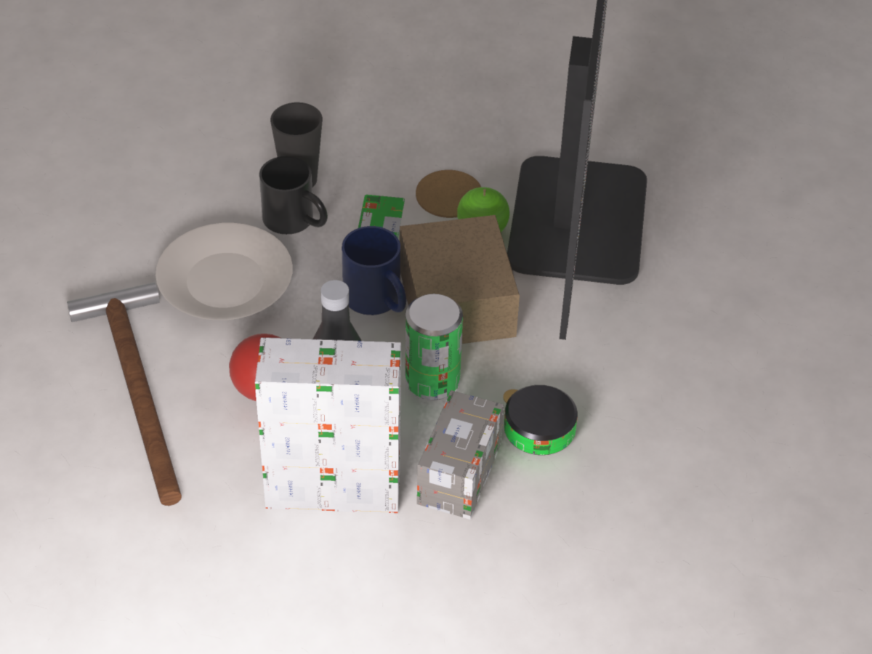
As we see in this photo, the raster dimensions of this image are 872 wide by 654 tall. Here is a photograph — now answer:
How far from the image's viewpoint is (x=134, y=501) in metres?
2.038

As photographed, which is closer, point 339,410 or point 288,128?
point 339,410

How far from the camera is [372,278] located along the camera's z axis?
2191mm

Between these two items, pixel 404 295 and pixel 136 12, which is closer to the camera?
pixel 404 295

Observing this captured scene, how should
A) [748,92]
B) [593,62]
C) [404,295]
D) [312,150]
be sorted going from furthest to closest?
[748,92]
[312,150]
[404,295]
[593,62]

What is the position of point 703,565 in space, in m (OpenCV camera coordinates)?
(0.297, 0.264, 1.993)

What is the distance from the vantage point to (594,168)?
2.415 m

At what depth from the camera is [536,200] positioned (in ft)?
7.779

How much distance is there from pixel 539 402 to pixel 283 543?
344 millimetres

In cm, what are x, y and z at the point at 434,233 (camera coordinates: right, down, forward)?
(-0.2, -11.6, 223.1)

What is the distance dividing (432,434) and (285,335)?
288 mm

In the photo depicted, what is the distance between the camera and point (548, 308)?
7.392 feet

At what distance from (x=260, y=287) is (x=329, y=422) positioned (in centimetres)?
39.2

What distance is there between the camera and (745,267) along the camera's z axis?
230.9 cm

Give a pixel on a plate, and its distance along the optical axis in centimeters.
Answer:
(224, 271), 228.0 centimeters

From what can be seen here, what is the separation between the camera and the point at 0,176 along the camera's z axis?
94.32 inches

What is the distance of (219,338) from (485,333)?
326 millimetres

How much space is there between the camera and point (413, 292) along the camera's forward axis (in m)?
2.189
